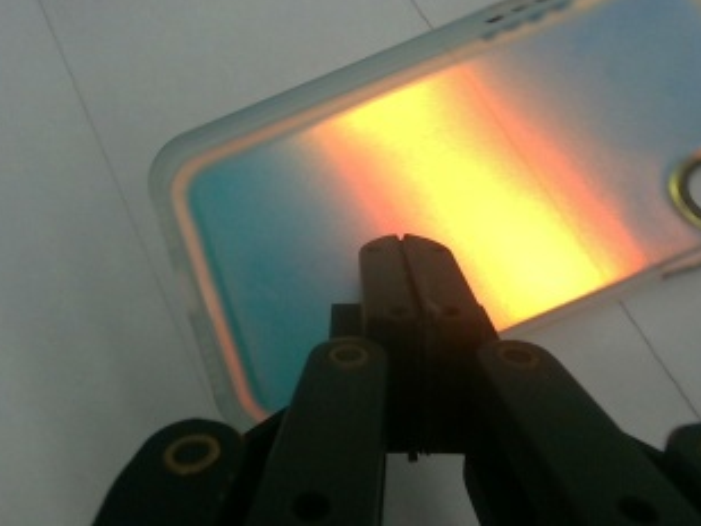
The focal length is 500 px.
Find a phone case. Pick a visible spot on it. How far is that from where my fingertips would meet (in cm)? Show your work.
Where the fingertips would meet: at (394, 282), depth ≈ 11.2 cm
Phone case: at (513, 139), depth ≈ 11.9 cm
Forward = object depth - fingertip depth = 11.9 - 11.2 = 0.7 cm
Right of the fingertips ≈ 2.9 cm
Down from the fingertips ≈ -3.4 cm
Straight-line distance = sqrt(forward^2 + right^2 + down^2) = sqrt(0.7^2 + 2.9^2 + (-3.4)^2) = 4.5 cm
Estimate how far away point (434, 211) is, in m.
0.12
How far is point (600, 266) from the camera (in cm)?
11.0
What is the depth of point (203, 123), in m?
0.13
